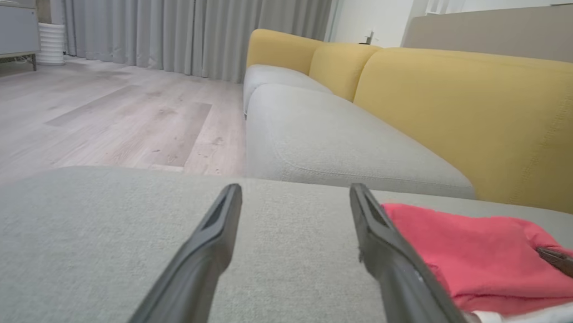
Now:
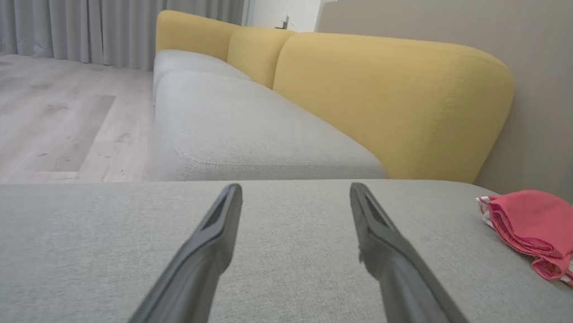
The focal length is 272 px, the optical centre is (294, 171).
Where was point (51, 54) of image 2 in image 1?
[162, 67]
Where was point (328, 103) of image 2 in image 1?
[413, 119]
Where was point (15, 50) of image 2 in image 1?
[134, 62]
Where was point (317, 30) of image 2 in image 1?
[404, 45]
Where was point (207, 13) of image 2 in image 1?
[293, 31]
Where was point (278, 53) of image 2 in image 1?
[362, 68]
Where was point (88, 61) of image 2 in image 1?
[190, 73]
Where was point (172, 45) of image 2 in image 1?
[261, 60]
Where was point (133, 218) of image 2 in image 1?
[260, 206]
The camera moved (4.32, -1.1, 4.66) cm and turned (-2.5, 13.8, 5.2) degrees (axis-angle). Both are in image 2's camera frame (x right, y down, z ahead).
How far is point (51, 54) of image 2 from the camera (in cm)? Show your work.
Same point in image 1: (162, 67)
Lens distortion: too large to triangulate
Estimated depth ≈ 265.0 cm
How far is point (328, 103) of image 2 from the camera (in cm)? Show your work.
Same point in image 1: (413, 119)
Lens distortion: small
With the camera's turn undone = (413, 119) rotated by (2.5, -13.8, -5.2) degrees = (337, 103)
Shift in x = 337 − 328 = 9 px, too small to triangulate
Estimated depth ≈ 108.0 cm
